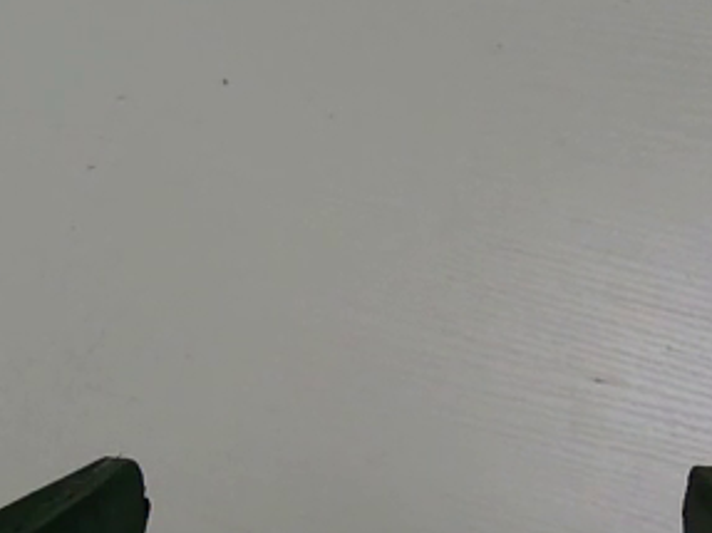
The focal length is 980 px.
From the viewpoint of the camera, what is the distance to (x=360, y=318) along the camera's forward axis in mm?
346

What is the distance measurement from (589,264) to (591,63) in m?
0.078

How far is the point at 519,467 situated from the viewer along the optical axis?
0.313 m

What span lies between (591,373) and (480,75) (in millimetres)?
121

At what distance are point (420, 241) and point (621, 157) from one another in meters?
0.077

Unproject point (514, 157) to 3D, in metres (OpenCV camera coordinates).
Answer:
(0.058, -0.039, 0.353)

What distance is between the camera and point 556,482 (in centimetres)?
30.8

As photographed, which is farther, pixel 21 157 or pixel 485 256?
pixel 21 157

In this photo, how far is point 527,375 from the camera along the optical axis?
324 mm

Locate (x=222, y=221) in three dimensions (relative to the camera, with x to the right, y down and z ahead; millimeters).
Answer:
(-49, -16, 374)

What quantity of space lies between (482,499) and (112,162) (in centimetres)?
19.7

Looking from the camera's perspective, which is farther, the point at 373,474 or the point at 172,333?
the point at 172,333

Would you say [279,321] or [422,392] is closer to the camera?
[422,392]

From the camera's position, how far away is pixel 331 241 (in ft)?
1.179

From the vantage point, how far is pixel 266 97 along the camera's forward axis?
0.389 metres

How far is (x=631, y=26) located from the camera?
36.0 centimetres

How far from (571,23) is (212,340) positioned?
0.579 feet

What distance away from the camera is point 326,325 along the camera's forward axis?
1.144 ft

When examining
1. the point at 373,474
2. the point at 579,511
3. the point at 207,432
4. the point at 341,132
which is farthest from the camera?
the point at 341,132

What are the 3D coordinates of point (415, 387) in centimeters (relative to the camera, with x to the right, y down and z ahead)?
(2.1, 4.2, 33.2)

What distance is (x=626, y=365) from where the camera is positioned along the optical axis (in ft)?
1.037

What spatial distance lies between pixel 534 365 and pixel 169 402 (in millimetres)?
131

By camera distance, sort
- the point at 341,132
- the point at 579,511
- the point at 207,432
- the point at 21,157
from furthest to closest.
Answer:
the point at 21,157 > the point at 341,132 > the point at 207,432 > the point at 579,511
